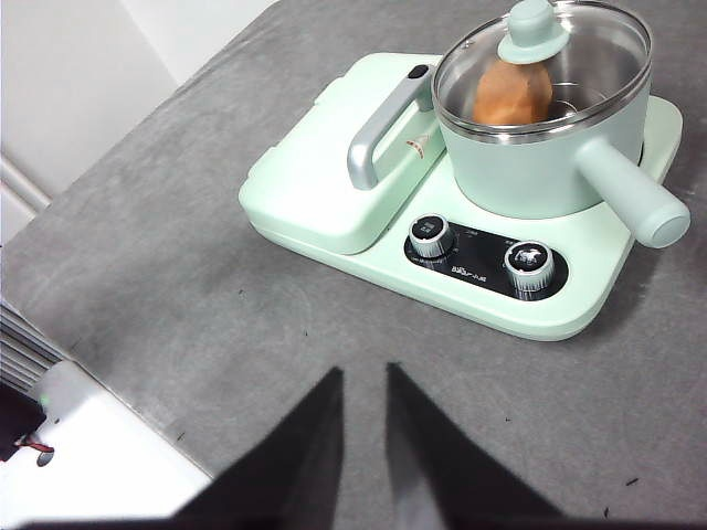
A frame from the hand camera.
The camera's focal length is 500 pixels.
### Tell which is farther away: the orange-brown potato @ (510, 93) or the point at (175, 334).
The point at (175, 334).

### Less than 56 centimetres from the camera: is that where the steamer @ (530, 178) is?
Yes.

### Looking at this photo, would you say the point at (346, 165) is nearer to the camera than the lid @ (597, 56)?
No.

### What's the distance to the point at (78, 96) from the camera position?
About 138.7 centimetres.

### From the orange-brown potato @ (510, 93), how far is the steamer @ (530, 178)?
About 6.9 centimetres.

